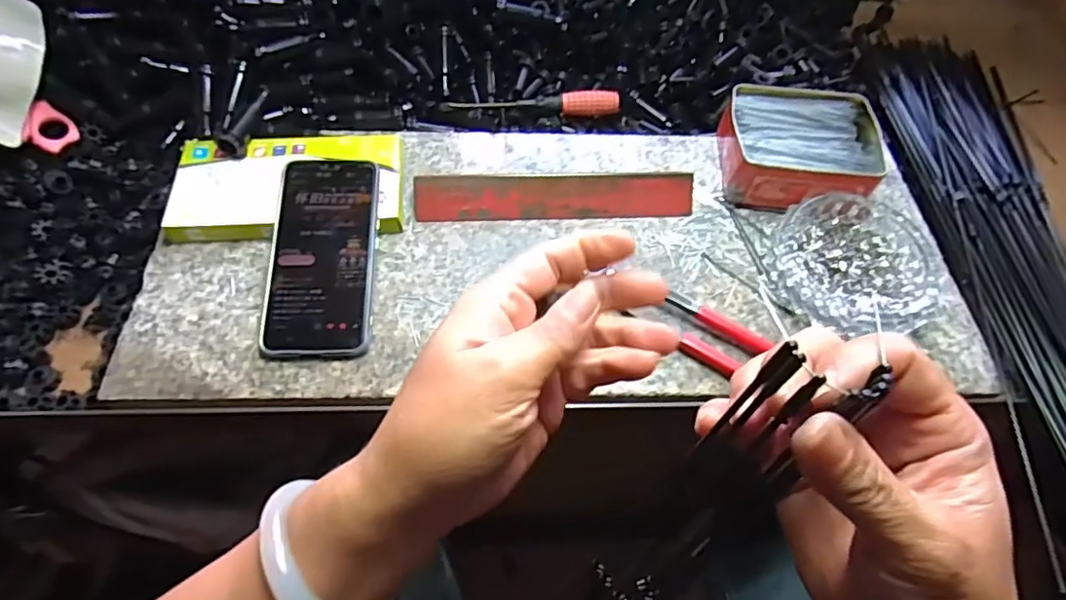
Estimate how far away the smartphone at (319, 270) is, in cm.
42.3
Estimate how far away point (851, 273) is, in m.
0.431
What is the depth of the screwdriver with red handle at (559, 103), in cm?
53.8
